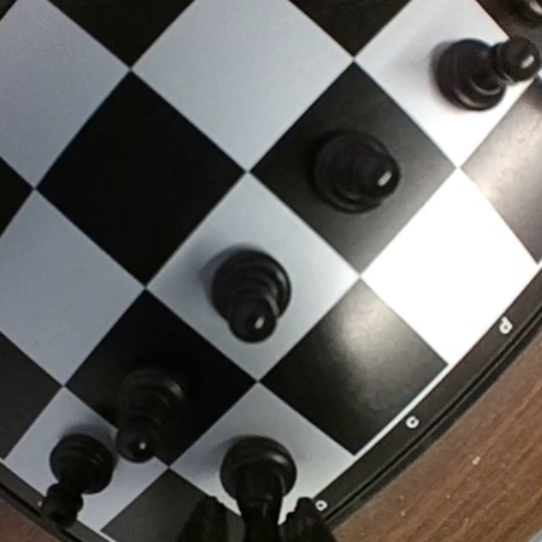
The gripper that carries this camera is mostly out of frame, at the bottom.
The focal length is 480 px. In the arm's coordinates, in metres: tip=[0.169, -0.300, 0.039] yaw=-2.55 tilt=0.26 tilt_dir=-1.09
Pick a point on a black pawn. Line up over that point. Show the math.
Black pawn: pixel (476, 71)
Spot straight below the gripper: (256, 518)
Gap right in the image: about 0.042 m
Gap up in the image: about 0.092 m
Image right, in the arm's axes = (cos(yaw), sin(yaw)) = (cos(-2.55), sin(-2.55)) = (-0.830, -0.558)
Image up, in the arm's axes = (-sin(yaw), cos(yaw)) = (0.558, -0.830)
Move = gap right * image right + gap up * image up = 0.042 * (-0.830, -0.558) + 0.092 * (0.558, -0.830) = (0.016, -0.100) m
Target = tip + move = (0.169, -0.300) + (0.016, -0.100) = (0.185, -0.400) m
Length of the move = sqrt(0.016^2 + (-0.100)^2) = 0.101 m
Already lined up (within 0.02 m)? 0.101 >= 0.02, so no
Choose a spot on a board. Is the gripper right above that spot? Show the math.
Board: pixel (47, 114)
Spot straight below the gripper: (256, 518)
Gap right in the image: about -0.043 m
Gap up in the image: about 0.085 m
Image right, in the arm's axes = (cos(yaw), sin(yaw)) = (cos(-2.55), sin(-2.55)) = (-0.830, -0.558)
Image up, in the arm's axes = (-sin(yaw), cos(yaw)) = (0.558, -0.830)
Move = gap right * image right + gap up * image up = -0.043 * (-0.830, -0.558) + 0.085 * (0.558, -0.830) = (0.083, -0.047) m
Target = tip + move = (0.169, -0.300) + (0.083, -0.047) = (0.252, -0.347) m
Length of the move = sqrt(0.083^2 + (-0.047)^2) = 0.095 m
Lined up (within 0.02 m)? 0.095 >= 0.02, so no
